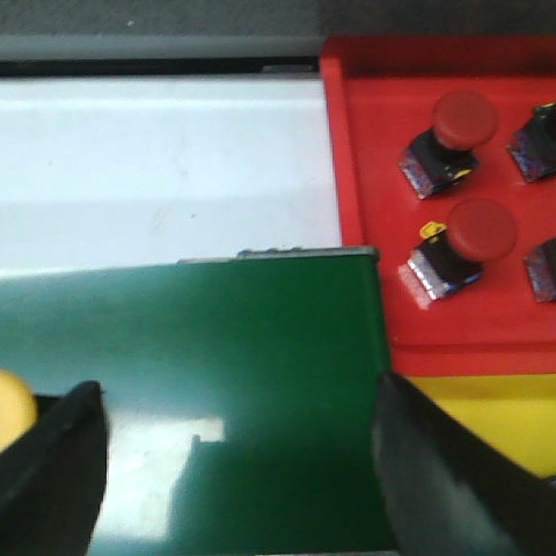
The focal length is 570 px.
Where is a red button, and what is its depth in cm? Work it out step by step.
Pixel: (466, 121)
Endpoints: (433, 120), (497, 120)
Size in pixels = 497 - 433 = 64 px
Actual size ~ 3.6 cm
Depth = focal length * actual size / size in pixels = 570 * 3.6 / 64 = 32.1 cm
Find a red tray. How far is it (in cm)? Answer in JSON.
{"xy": [489, 329], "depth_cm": 36.8}
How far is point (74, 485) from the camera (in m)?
0.09
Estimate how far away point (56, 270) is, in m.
0.31
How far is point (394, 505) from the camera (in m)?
0.10
